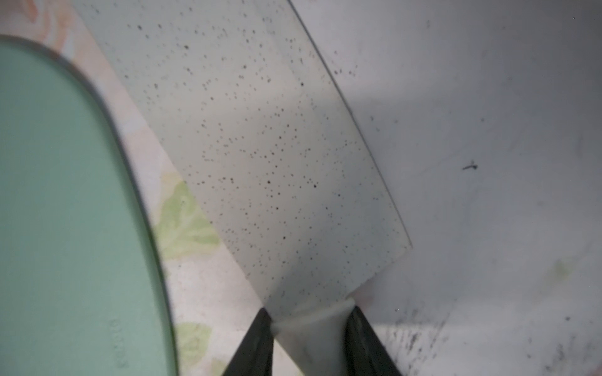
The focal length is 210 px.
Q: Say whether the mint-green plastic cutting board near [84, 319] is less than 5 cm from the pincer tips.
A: no
